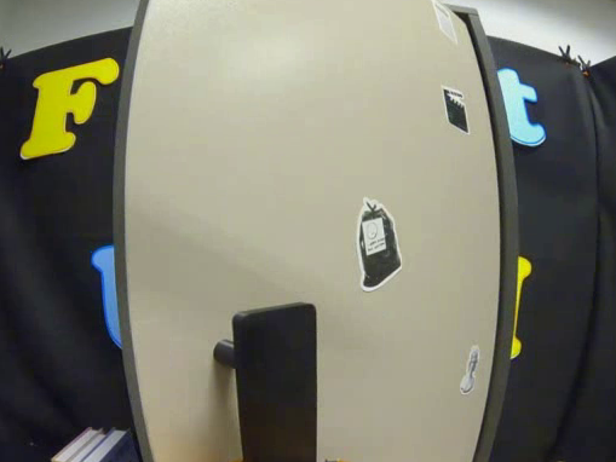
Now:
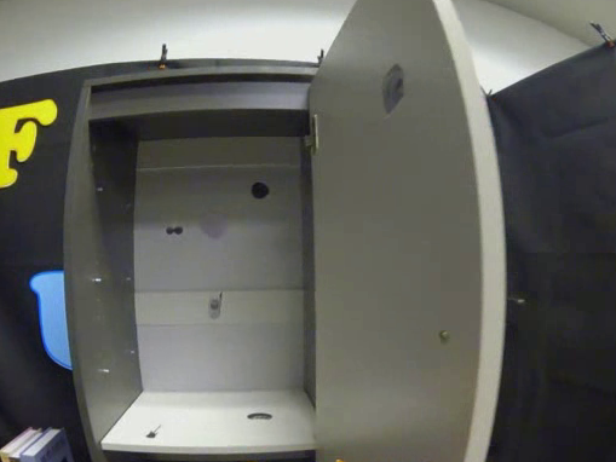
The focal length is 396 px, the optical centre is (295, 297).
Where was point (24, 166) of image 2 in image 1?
[84, 128]
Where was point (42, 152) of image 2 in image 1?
[103, 113]
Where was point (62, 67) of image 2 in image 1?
[118, 26]
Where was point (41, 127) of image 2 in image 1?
[101, 87]
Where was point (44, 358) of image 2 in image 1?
[107, 343]
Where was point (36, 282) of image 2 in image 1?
[98, 258]
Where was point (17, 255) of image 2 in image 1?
[79, 228]
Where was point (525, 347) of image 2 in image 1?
out of view
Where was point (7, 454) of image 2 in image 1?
out of view
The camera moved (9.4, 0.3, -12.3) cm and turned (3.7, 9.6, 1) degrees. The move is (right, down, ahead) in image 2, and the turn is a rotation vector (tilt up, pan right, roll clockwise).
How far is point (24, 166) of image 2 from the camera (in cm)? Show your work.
In image 1: (84, 128)
Lens distortion: too large to triangulate
Depth by eye ≈ 82.1 cm
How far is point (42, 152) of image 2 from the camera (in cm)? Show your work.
In image 1: (103, 113)
Lens distortion: too large to triangulate
Depth by eye ≈ 82.7 cm
